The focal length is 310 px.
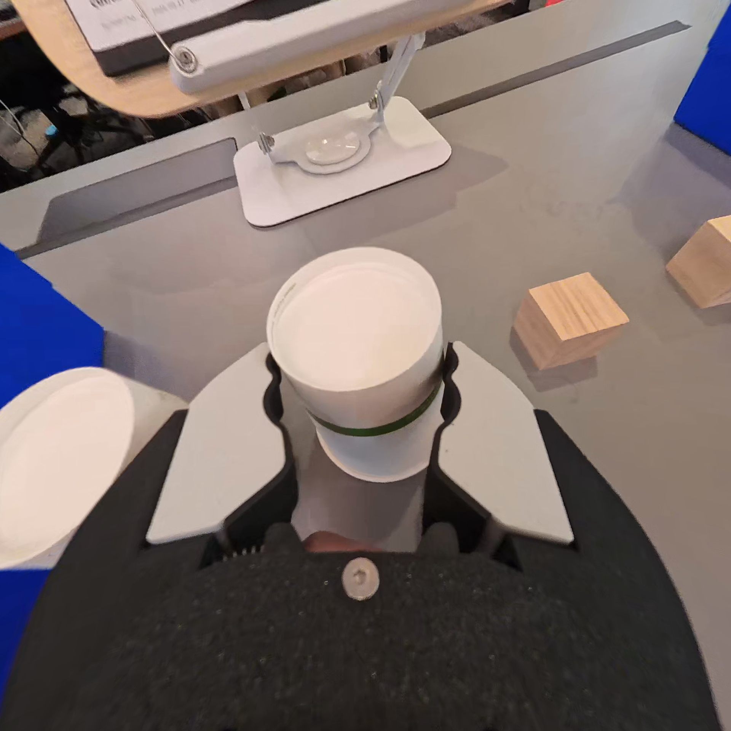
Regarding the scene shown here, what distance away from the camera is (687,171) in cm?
26.0

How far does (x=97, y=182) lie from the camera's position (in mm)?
407

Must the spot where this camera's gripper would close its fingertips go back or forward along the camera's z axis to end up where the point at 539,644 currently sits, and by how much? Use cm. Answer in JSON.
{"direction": "back", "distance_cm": 10.1}

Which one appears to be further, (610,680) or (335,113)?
(335,113)

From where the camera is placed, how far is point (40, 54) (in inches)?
58.11

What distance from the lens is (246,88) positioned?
0.683 ft

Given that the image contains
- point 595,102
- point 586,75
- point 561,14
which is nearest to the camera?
point 595,102

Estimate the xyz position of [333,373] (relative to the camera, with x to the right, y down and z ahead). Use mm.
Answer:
(-11, 3, 102)

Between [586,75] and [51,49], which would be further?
[586,75]

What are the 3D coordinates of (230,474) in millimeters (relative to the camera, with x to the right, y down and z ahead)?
(-31, 25, 70)

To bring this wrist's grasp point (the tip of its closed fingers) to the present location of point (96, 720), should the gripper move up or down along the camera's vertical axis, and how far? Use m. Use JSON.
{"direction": "down", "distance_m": 0.052}

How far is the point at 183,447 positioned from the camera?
0.251 ft

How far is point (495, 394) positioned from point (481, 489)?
0.118 feet

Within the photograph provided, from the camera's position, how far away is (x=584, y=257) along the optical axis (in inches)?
9.26

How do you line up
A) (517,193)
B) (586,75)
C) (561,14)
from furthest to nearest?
(561,14) > (586,75) > (517,193)

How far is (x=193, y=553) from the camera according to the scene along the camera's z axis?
56mm

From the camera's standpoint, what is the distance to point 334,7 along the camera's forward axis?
0.18 meters

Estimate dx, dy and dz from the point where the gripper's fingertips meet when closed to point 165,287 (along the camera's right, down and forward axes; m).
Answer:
(-0.189, -0.065, 0.148)

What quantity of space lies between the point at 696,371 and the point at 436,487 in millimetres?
217

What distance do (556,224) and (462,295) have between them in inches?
4.19

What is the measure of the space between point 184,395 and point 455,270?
234 mm

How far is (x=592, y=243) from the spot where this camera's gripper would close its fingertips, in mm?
222

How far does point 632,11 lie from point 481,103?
0.895 feet

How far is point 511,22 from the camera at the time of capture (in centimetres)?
44.0

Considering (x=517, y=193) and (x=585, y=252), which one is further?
(x=517, y=193)

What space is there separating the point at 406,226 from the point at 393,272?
0.622ft

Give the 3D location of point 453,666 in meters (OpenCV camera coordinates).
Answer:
(0.012, 0.040, 0.040)
